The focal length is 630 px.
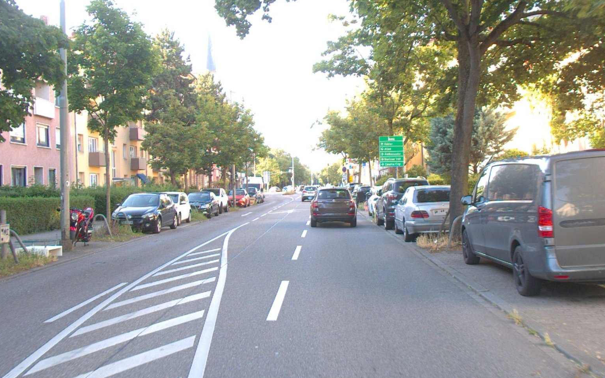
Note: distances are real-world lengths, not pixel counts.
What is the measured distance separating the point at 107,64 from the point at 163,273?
11.8 m

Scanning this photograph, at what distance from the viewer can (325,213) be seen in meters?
22.5

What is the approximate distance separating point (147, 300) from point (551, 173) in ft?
18.2

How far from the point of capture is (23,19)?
503 inches

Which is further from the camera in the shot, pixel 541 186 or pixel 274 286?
pixel 274 286

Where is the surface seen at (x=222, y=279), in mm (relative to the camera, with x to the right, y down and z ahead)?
(-1311, 1417, 10456)

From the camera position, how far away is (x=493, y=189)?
33.1 feet

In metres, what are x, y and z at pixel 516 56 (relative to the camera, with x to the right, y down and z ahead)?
(5.45, -3.21, 15.95)

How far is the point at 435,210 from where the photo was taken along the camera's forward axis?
52.0 ft

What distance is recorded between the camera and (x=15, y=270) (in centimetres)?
1332

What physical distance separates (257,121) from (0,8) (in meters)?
35.7

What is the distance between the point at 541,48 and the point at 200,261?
8998 mm

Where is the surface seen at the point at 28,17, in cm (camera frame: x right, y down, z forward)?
(-546, -328, 1280)

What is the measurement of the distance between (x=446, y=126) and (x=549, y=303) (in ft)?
85.5

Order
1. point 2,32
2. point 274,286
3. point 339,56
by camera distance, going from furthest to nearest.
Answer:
1. point 339,56
2. point 2,32
3. point 274,286

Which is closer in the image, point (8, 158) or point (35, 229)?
point (35, 229)

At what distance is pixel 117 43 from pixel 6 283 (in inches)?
403

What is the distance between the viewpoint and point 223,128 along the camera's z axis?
4509 centimetres

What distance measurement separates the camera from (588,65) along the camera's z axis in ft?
43.2

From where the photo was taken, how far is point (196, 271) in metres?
11.7

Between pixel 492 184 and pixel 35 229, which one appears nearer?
pixel 492 184

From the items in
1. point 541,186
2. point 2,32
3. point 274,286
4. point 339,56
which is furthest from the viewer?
point 339,56

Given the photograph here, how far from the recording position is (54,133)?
144 feet
